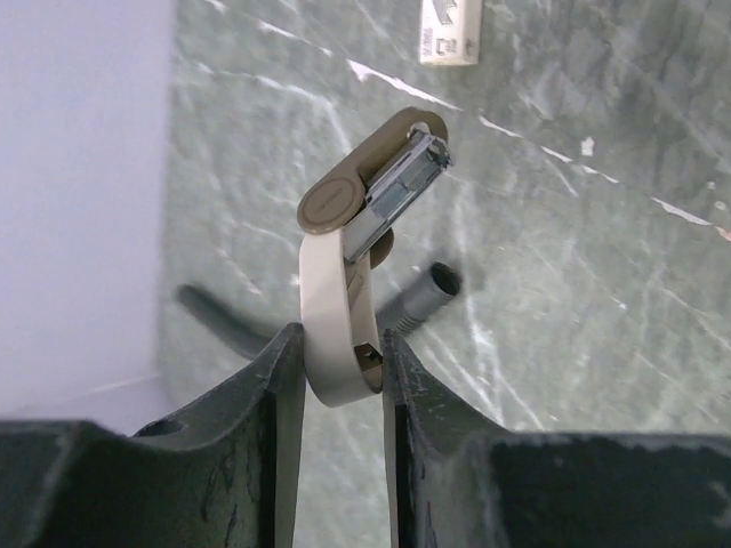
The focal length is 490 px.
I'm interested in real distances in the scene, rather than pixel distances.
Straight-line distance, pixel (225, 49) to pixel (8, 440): 0.471 m.
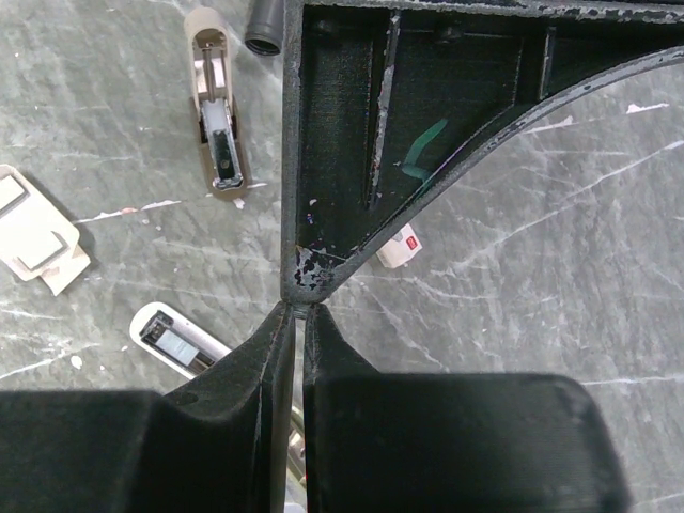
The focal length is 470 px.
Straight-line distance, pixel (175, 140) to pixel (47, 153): 0.076 m.
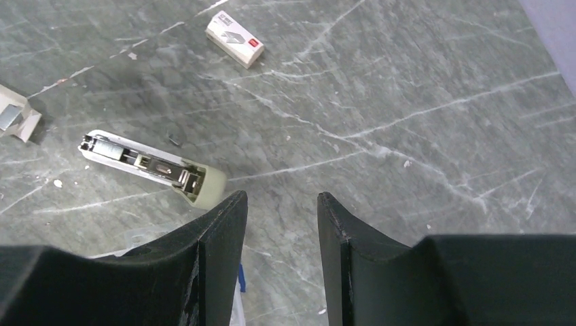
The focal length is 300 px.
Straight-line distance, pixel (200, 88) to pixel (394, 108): 0.217 m.
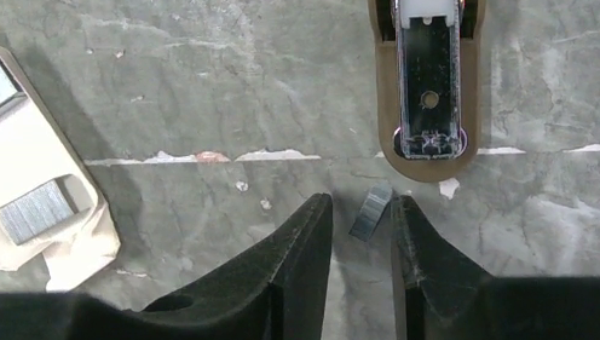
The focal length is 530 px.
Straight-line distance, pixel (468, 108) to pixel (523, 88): 0.019 m.
